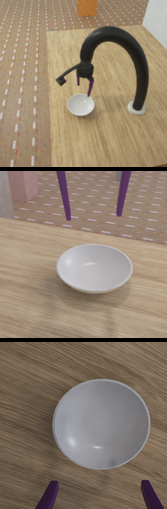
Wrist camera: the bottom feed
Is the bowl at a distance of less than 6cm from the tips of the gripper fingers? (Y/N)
N
